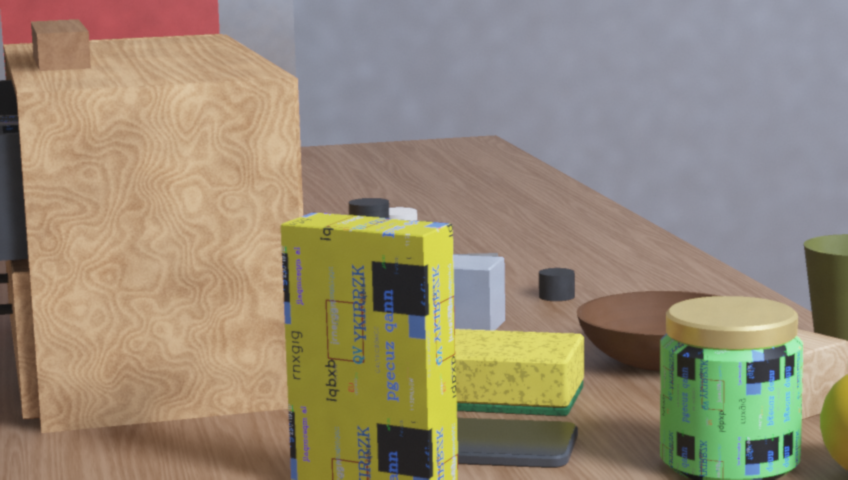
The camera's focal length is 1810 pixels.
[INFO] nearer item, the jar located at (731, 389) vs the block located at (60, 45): The jar.
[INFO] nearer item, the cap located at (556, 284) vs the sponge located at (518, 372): The sponge.
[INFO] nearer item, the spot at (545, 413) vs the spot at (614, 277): The spot at (545, 413).
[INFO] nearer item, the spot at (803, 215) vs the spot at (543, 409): The spot at (543, 409).
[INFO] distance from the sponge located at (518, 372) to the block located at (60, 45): 0.41 m.
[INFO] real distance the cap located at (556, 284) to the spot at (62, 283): 0.49 m.
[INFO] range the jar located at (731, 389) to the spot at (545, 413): 0.19 m.
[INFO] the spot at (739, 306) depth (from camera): 1.13 m.
